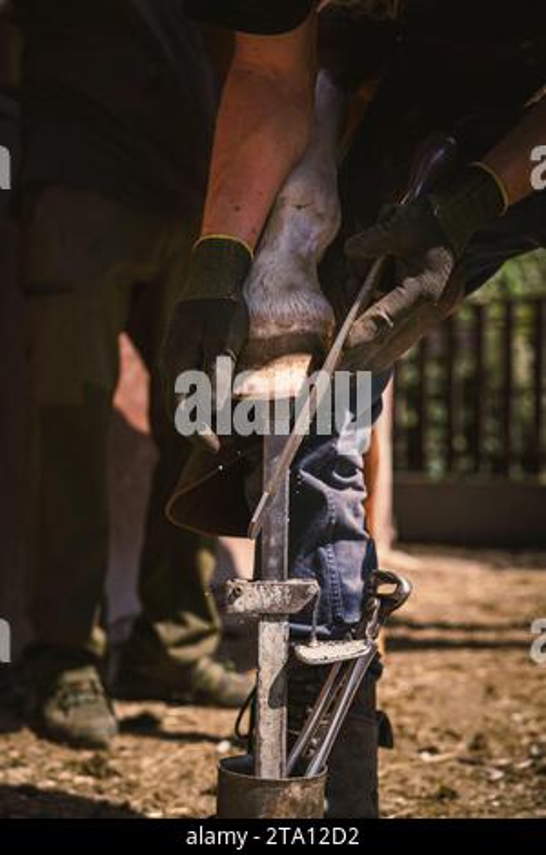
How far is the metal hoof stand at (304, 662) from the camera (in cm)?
345.7
